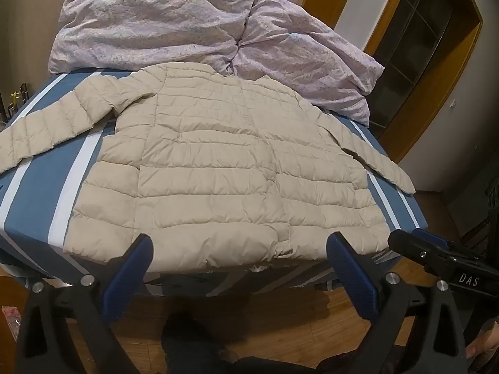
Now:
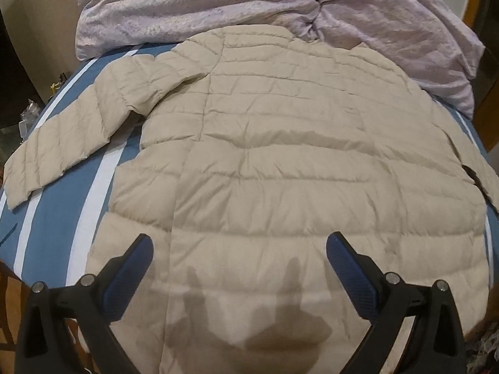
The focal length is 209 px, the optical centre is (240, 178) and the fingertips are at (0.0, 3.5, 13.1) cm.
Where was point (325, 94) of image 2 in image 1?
[230, 107]
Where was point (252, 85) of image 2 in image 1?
[184, 101]
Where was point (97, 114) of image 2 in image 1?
[82, 110]
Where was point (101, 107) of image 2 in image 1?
[85, 106]
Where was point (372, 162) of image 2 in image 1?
[255, 138]
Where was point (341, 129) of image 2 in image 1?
[237, 124]
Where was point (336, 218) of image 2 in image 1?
[230, 159]
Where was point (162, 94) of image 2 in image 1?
[130, 101]
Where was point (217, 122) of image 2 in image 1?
[163, 118]
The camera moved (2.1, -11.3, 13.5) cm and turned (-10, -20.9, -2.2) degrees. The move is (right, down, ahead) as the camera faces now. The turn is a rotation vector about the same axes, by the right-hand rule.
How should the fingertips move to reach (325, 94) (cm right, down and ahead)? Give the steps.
Same point in image 1: (230, 107)
Lens distortion: too large to triangulate
Depth: about 25.9 cm
Right of the camera: about 11.9 cm
Down from the camera: about -11.7 cm
Offset = (right, down, depth) - fingertips = (11.9, -11.7, 25.9) - (0.0, 3.5, 13.1) = (11.9, -15.2, 12.8) cm
If I closed now, would that point be between the fingertips? no
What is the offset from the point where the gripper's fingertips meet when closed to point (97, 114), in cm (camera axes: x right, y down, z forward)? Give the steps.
Same point in image 1: (82, 110)
Lens distortion: too large to triangulate
Depth: about 23.5 cm
Right of the camera: about -20.3 cm
Down from the camera: about -9.1 cm
Offset = (right, down, depth) - fingertips = (-20.3, -9.1, 23.5) - (0.0, 3.5, 13.1) = (-20.3, -12.6, 10.4) cm
If I closed now, would that point be between the fingertips? no
